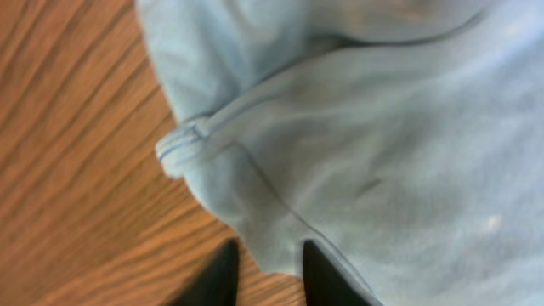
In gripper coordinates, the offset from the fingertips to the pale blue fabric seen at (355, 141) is 3.2 cm right, 3.2 cm up and 2.2 cm forward.
